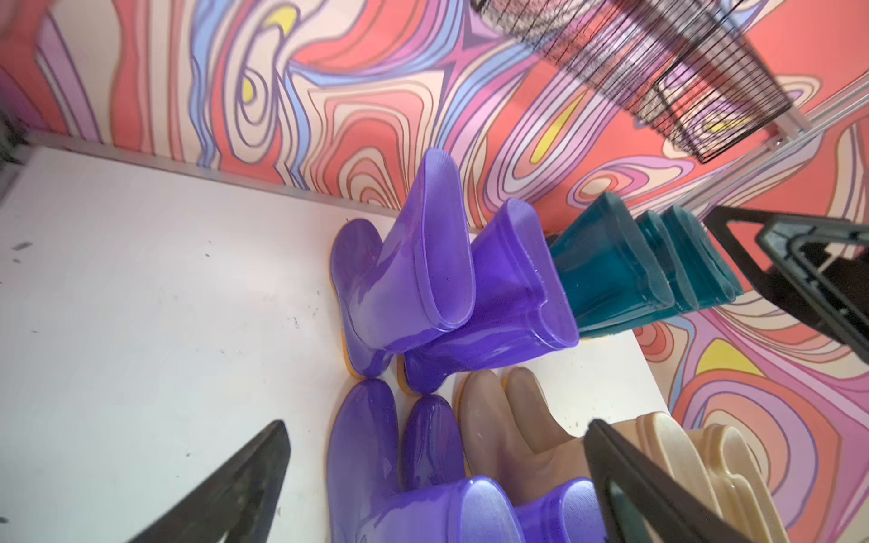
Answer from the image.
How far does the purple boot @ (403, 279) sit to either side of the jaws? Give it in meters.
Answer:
left: 0.026
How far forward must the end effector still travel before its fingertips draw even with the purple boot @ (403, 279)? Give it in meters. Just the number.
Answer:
0.149
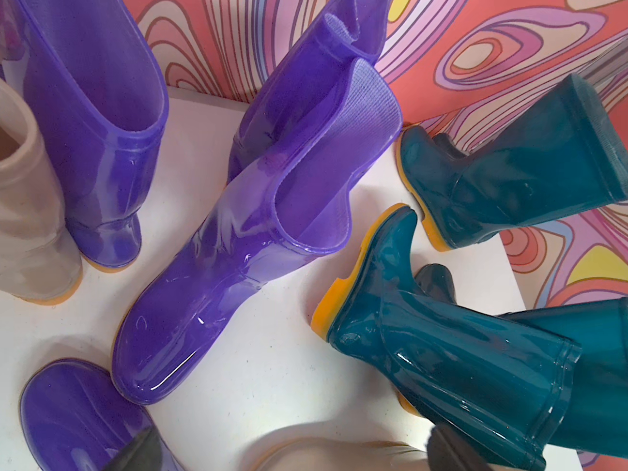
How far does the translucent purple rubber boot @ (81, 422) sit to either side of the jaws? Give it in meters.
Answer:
left: 0.178
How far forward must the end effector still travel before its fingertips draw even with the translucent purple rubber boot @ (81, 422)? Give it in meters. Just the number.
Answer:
0.123
